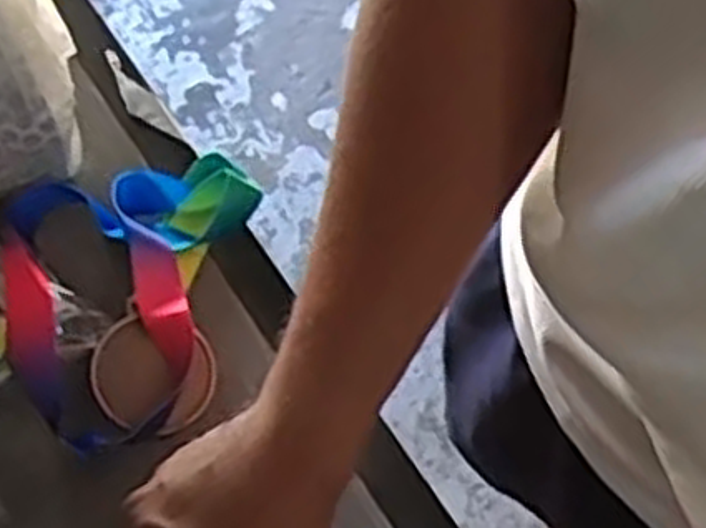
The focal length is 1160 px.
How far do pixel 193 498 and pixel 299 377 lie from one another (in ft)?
0.244

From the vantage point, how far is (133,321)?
600 mm

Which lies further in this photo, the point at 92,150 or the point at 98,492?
the point at 92,150

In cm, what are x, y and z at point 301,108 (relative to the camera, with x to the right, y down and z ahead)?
(-6.9, -20.9, 156.8)

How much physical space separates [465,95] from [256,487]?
182mm

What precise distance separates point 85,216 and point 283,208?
33.88 inches

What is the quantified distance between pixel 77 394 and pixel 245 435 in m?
0.139

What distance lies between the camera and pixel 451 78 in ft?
1.373

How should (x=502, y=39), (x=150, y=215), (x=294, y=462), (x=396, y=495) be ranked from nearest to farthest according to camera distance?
(x=502, y=39)
(x=294, y=462)
(x=396, y=495)
(x=150, y=215)

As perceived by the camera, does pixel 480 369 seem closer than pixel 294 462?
No

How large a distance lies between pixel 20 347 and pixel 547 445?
0.903 ft

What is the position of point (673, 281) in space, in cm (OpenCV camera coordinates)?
(10.0, 0.5, 36.3)

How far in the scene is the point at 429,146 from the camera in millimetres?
432

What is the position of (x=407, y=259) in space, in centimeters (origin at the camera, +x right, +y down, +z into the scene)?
(2.1, -0.2, 45.1)

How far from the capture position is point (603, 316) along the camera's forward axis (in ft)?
1.341

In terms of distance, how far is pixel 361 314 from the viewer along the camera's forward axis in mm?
456

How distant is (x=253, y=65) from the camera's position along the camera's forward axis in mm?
1602

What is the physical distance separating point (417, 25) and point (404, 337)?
5.00 inches

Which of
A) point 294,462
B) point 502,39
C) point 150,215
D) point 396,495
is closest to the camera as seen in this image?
point 502,39

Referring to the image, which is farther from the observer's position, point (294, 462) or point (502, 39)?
point (294, 462)

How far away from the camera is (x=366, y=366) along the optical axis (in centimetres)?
46.5

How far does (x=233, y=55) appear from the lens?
5.285ft

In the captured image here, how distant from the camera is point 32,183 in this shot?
0.632 m
